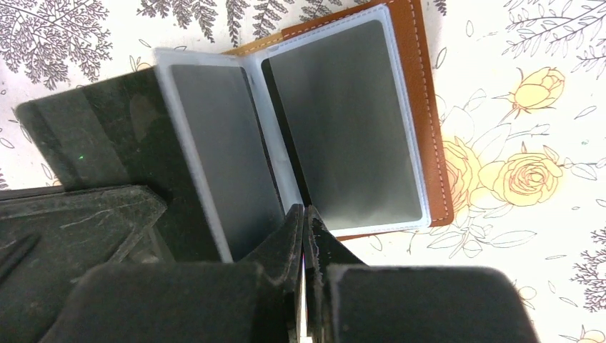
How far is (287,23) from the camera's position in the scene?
0.456 ft

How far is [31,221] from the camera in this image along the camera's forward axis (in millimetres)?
92

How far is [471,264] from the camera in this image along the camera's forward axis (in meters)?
0.16

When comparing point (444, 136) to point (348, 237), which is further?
point (348, 237)

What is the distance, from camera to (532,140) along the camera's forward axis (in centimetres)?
13.6

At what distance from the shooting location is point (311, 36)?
0.438 feet

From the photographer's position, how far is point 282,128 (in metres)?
0.15

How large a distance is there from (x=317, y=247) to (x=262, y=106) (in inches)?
3.20

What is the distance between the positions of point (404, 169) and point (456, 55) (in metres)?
0.05

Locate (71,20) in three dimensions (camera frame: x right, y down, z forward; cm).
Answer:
(-11.9, -7.8, 15.5)

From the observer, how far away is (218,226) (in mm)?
108

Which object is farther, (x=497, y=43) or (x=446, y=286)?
(x=497, y=43)

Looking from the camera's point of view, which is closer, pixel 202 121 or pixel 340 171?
pixel 202 121

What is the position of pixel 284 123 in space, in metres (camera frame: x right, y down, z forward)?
(-0.010, -0.024, 0.146)

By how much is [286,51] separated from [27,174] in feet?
0.58

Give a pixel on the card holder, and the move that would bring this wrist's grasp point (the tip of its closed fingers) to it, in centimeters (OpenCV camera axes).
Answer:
(427, 136), offset (5.5, -3.6, -1.3)

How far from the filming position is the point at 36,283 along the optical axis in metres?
0.10

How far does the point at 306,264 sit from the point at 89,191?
0.07 meters
